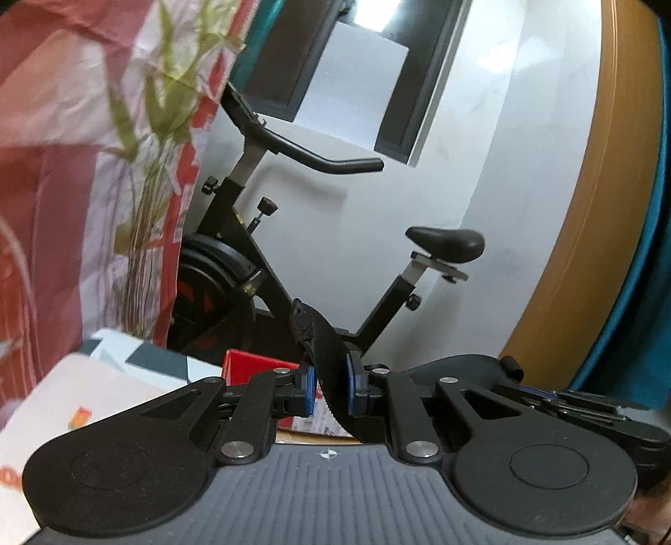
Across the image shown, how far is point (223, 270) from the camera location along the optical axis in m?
0.852

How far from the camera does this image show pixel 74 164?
0.255 m

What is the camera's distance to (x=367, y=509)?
4.2 centimetres

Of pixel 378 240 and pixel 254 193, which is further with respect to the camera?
pixel 378 240

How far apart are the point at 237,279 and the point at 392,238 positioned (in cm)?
59.7

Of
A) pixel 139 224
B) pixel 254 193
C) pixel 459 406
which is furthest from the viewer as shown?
pixel 254 193

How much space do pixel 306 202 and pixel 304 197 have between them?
21mm

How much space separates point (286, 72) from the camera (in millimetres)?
1055

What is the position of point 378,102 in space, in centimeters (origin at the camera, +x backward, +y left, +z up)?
(-109.7, -19.6, 71.9)

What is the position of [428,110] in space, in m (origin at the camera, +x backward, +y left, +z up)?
(-1.038, -0.384, 0.665)

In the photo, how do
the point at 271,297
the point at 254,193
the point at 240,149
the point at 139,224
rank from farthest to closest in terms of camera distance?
the point at 254,193
the point at 240,149
the point at 271,297
the point at 139,224

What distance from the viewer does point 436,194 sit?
110.2cm

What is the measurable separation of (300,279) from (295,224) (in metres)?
0.205

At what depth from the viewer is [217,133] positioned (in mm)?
948

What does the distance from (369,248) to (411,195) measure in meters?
0.253

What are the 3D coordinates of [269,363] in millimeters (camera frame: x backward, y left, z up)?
(-361, 72, -97)

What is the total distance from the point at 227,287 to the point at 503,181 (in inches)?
38.01

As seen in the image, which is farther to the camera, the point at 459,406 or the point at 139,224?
the point at 139,224

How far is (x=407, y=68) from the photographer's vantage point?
104.6 centimetres

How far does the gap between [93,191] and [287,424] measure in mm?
419

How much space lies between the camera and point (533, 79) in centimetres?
77.7

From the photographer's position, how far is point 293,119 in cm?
109.3

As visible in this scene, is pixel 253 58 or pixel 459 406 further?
pixel 253 58
